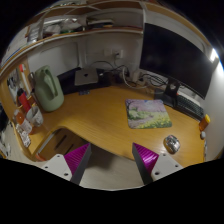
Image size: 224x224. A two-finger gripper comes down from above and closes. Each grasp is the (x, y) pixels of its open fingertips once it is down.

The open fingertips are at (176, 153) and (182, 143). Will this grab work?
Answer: No

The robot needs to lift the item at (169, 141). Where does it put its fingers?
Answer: [[168, 151], [179, 148]]

